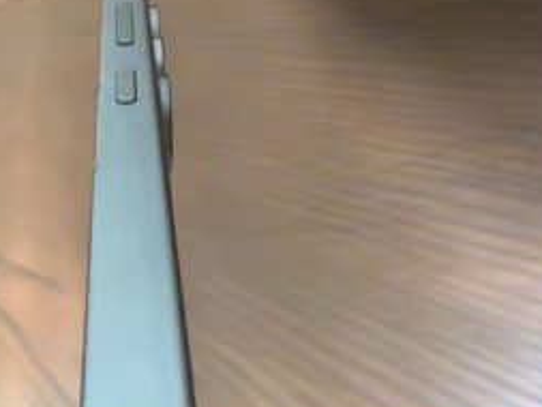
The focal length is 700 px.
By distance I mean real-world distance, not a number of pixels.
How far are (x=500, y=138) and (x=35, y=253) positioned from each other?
1.073 feet

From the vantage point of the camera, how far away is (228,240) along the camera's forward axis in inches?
11.47

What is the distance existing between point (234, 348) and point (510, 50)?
0.154 m

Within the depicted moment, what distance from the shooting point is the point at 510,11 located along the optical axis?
0.202 metres

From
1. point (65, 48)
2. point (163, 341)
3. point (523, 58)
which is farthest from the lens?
point (65, 48)

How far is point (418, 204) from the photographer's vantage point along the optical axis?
223 millimetres

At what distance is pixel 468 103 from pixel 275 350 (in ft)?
0.378

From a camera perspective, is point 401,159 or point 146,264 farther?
point 401,159

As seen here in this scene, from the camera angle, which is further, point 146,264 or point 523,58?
point 523,58

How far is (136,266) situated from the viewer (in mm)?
83

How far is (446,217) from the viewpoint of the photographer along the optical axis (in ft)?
0.709

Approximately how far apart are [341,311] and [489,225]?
0.199 ft

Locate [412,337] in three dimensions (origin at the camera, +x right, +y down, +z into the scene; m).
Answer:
(0.042, 0.041, 0.225)

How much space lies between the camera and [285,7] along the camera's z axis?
266mm

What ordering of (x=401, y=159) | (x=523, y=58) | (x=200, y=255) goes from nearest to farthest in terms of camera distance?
1. (x=523, y=58)
2. (x=401, y=159)
3. (x=200, y=255)

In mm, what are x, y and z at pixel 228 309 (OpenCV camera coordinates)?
(-19, 44, 291)

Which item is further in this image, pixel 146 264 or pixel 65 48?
pixel 65 48

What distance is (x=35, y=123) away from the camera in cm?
44.1

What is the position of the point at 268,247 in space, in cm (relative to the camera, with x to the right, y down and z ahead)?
(-0.2, 1.7, 27.3)

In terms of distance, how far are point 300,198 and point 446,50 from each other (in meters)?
0.072

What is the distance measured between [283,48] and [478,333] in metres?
0.122

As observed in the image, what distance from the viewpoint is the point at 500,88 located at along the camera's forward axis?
204 mm

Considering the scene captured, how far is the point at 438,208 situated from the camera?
218mm
